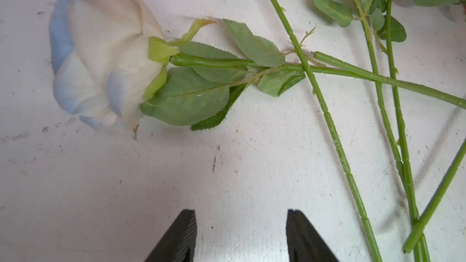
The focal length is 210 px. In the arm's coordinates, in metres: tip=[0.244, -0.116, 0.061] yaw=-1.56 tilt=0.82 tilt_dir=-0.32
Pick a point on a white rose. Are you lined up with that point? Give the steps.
White rose: at (103, 24)
Going straight down, the gripper lands at: (214, 206)
Gap right in the image ≈ -0.064 m
Gap up in the image ≈ 0.077 m
Image right, in the arm's axes = (cos(yaw), sin(yaw)) = (cos(-1.56), sin(-1.56)) = (0.011, -1.000)
Image up, in the arm's axes = (-sin(yaw), cos(yaw)) = (1.000, 0.011)
Move = gap right × image right + gap up × image up = -0.064 × (0.011, -1.000) + 0.077 × (1.000, 0.011) = (0.076, 0.065) m
Target = tip + move = (0.244, -0.116) + (0.076, 0.065) = (0.320, -0.051) m
Distance to move = √(0.076² + 0.065²) = 0.100 m
Lined up (within 0.02 m)? 0.100 ≥ 0.02, so no
